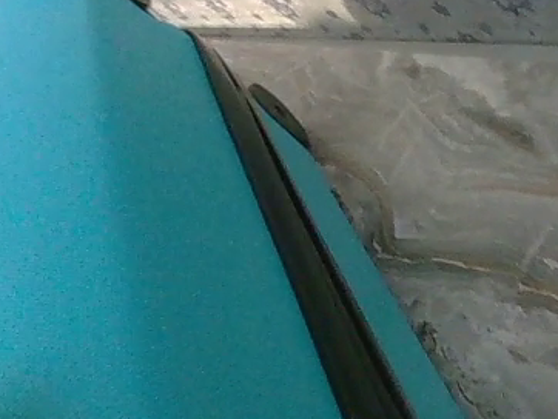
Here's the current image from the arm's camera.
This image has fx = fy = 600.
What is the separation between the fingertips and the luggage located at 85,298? It measures 5.2 cm.
